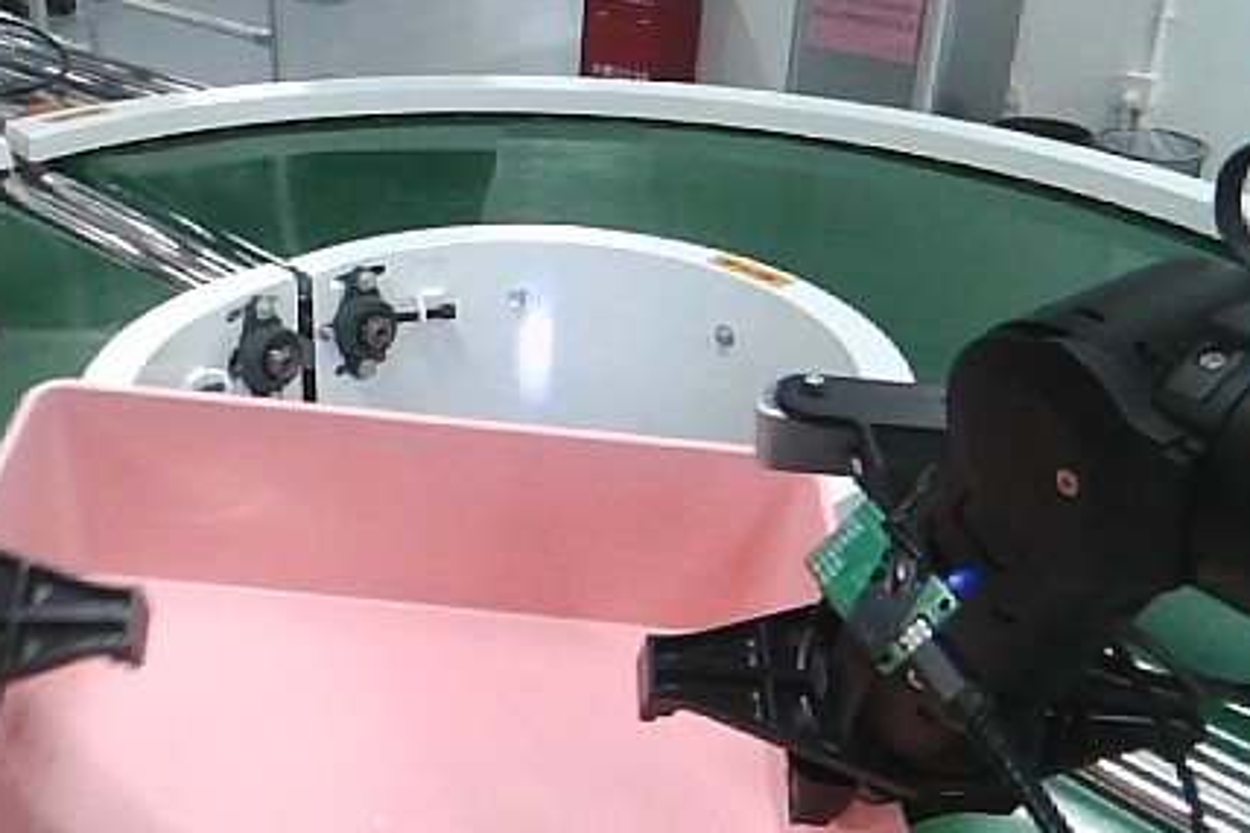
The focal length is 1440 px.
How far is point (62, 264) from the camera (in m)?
1.39
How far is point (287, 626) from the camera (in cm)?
62.8
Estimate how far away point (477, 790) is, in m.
0.56
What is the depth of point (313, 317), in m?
1.29
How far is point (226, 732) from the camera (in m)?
0.58
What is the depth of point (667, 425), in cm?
136.7
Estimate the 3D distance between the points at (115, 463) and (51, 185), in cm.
112.1
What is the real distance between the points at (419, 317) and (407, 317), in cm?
1.3
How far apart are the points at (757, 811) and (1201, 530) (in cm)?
32.0
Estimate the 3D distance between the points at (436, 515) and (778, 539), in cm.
14.5
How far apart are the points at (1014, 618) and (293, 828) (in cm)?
29.5
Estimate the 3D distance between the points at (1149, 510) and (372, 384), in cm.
108.8
